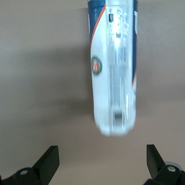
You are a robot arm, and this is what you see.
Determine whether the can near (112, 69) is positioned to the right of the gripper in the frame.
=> yes
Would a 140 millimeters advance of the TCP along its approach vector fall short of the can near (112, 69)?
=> no
